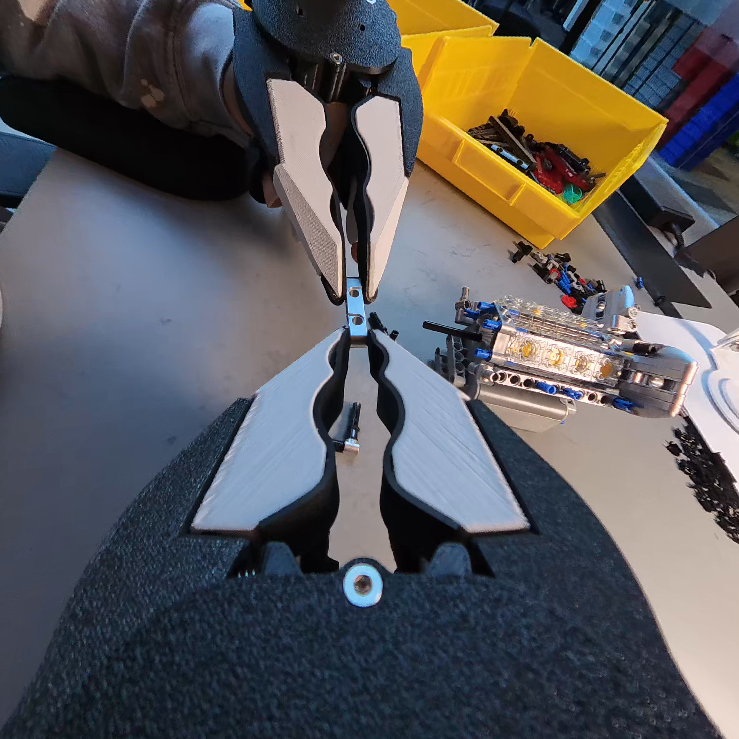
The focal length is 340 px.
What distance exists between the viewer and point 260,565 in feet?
0.20

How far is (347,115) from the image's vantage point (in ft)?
0.60

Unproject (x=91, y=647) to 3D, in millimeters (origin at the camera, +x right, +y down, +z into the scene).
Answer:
(-40, 40, 47)

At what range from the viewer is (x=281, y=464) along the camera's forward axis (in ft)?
0.25

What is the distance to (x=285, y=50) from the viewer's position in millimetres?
154

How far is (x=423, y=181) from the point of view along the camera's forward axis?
1.234 feet

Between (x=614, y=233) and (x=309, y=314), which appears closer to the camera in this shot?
(x=309, y=314)

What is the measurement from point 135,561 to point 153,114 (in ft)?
1.03

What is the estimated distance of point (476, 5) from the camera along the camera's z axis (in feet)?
7.26

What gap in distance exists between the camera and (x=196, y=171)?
0.24 m

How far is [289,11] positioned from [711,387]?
434 millimetres

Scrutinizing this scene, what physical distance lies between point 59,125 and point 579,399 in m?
0.38

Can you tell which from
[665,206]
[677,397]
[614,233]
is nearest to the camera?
[677,397]

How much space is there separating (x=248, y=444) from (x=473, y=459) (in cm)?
5.3

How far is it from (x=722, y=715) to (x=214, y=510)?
28.1cm

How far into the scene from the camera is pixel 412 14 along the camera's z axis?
1.534 feet

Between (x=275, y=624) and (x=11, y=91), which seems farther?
(x=11, y=91)

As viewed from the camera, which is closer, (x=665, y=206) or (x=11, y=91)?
(x=11, y=91)

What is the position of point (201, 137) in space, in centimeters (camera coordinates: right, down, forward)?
(-13.0, -17.8, 25.8)

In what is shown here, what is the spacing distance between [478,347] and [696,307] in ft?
1.35

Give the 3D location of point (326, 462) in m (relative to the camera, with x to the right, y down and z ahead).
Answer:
(-0.010, 0.021, 0.077)

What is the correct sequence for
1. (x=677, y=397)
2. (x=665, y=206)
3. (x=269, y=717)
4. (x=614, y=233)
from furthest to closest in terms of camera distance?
1. (x=665, y=206)
2. (x=614, y=233)
3. (x=677, y=397)
4. (x=269, y=717)

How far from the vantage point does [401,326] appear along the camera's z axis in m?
0.25
